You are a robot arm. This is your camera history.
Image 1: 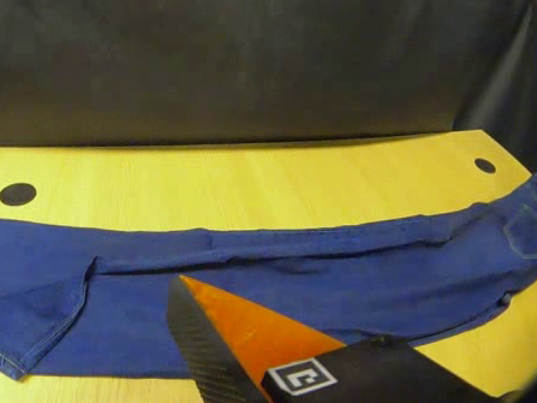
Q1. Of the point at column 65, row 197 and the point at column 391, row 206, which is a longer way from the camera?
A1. the point at column 391, row 206

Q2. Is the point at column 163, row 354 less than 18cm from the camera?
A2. no

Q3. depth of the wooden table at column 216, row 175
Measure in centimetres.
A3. ~57.1cm

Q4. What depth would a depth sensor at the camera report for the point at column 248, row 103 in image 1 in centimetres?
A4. ~59.1cm

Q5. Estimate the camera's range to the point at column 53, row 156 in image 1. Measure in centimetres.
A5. ~52.7cm

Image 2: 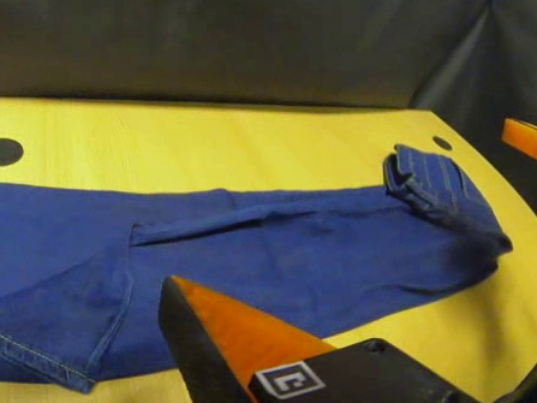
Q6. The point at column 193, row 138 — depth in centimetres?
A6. ~50.9cm

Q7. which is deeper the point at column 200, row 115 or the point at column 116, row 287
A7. the point at column 200, row 115

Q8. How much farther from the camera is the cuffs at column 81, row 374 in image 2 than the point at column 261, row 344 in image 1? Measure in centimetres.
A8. 10.6cm

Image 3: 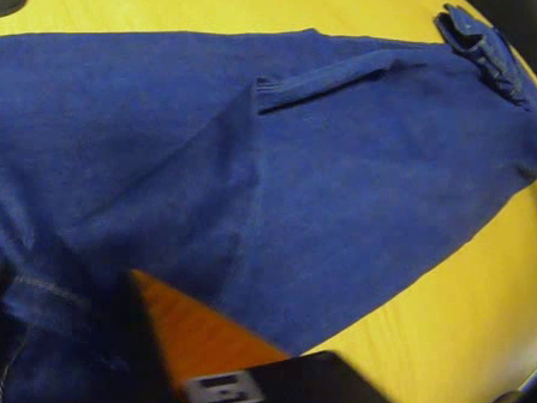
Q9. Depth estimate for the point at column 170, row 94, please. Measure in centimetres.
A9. ~20.9cm

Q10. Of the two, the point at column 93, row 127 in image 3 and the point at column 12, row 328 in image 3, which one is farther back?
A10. the point at column 93, row 127 in image 3

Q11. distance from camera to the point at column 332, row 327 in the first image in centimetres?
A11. ~37.9cm

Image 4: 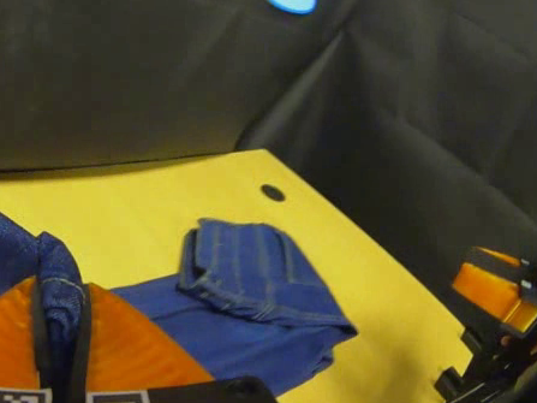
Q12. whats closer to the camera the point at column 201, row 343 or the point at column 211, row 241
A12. the point at column 201, row 343

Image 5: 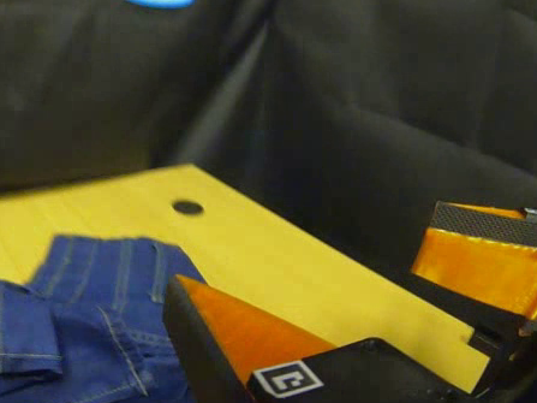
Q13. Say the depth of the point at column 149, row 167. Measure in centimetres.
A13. ~72.4cm

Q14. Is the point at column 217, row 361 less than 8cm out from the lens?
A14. no

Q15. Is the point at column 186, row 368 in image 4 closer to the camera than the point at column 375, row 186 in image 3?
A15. yes

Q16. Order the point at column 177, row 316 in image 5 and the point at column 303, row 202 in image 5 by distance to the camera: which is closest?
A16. the point at column 177, row 316 in image 5

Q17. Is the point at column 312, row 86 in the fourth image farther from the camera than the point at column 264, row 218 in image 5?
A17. yes

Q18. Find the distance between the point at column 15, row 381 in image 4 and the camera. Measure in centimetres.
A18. ~6.9cm

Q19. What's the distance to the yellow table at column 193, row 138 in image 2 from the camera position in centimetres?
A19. ~50.8cm

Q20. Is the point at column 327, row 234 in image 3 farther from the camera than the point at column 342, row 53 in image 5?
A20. no

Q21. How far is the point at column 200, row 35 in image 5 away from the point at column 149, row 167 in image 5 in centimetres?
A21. ~30.4cm

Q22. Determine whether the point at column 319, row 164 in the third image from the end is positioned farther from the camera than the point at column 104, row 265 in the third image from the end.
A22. yes

